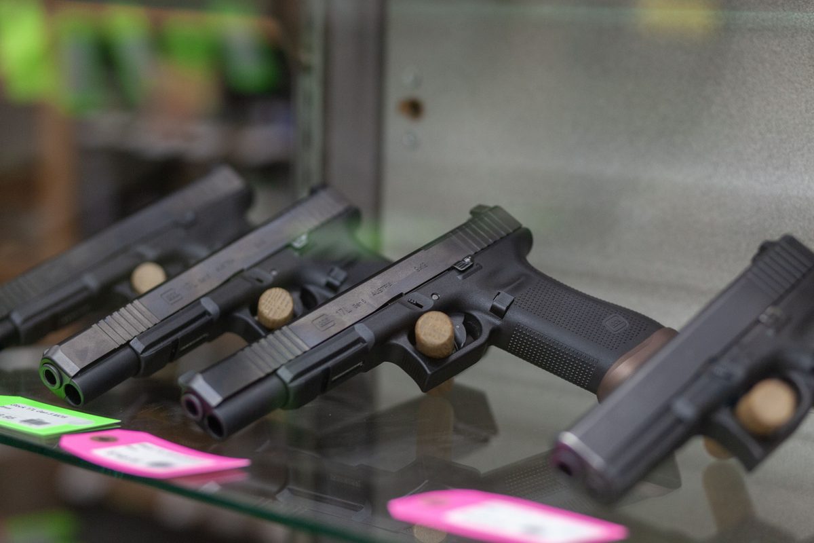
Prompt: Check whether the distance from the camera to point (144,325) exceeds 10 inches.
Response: Yes

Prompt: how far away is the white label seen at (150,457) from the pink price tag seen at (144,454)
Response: 0.2 inches

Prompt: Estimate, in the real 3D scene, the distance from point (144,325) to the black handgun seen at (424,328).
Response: 5.8 inches

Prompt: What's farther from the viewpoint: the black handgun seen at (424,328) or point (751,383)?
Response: The black handgun seen at (424,328)

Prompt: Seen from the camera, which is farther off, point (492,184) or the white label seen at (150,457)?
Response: Point (492,184)

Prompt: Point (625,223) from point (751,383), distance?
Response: 8.4 inches

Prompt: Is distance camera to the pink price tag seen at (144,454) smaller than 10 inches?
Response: No

